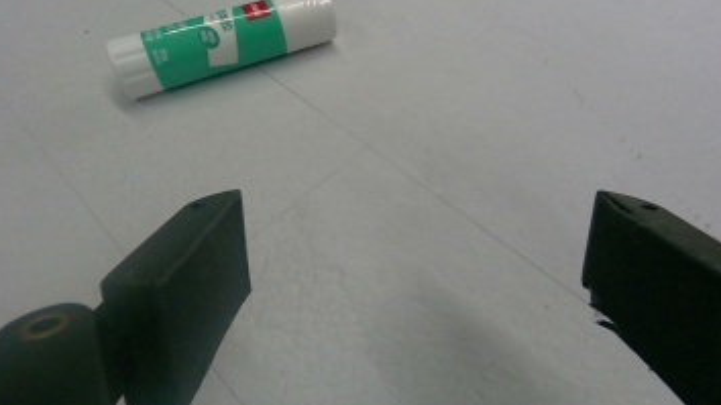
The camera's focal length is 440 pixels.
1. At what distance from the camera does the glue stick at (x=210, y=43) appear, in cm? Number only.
18.7
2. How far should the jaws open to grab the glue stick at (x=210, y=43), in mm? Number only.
23
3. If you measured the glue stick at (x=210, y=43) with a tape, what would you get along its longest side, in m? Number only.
0.096
